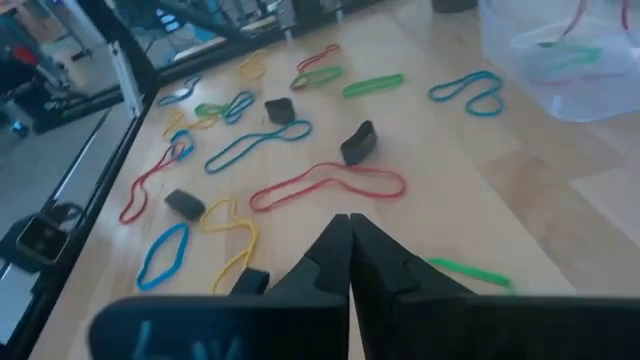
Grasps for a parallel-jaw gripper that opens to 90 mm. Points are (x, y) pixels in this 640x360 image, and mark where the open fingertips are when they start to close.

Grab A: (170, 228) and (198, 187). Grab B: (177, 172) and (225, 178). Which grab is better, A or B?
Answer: A

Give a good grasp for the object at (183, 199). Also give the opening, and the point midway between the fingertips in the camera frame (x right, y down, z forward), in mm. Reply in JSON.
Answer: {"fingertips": [[171, 220], [199, 193]], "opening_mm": 42, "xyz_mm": [-145, 32, 355]}

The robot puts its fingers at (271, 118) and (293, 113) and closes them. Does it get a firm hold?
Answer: No

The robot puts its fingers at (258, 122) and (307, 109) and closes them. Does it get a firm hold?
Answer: Yes

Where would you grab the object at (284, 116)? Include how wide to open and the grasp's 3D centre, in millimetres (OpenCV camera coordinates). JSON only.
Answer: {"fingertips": [[263, 123], [302, 106]], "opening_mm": 56, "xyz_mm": [-46, -82, 430]}

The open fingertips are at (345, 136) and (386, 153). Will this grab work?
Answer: Yes

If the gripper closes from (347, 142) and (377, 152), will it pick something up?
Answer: Yes

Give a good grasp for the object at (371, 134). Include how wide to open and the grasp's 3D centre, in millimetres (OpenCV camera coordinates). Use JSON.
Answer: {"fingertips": [[334, 164], [381, 128]], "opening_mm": 67, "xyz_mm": [43, -32, 336]}

